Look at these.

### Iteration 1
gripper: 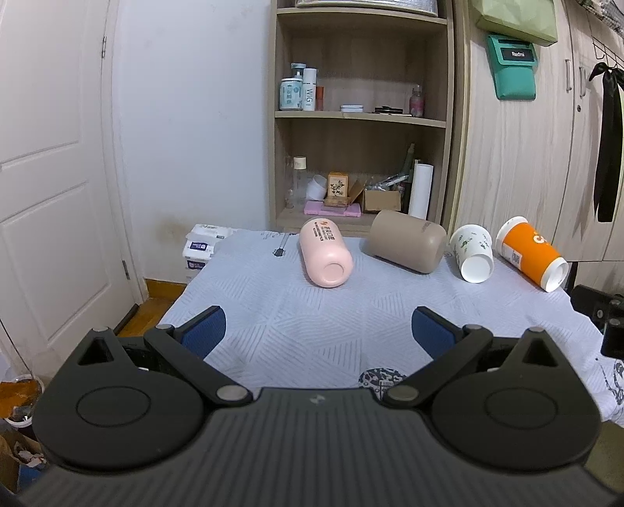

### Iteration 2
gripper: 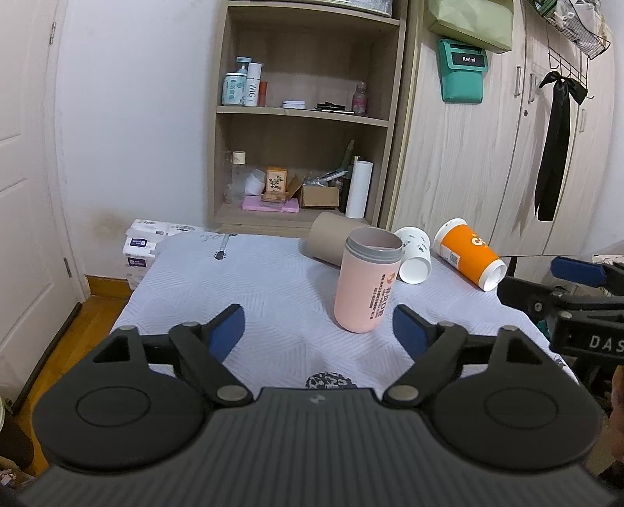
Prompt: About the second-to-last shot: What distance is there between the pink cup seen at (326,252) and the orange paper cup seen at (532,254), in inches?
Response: 13.4 in

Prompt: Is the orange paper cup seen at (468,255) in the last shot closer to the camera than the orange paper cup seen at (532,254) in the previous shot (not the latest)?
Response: no

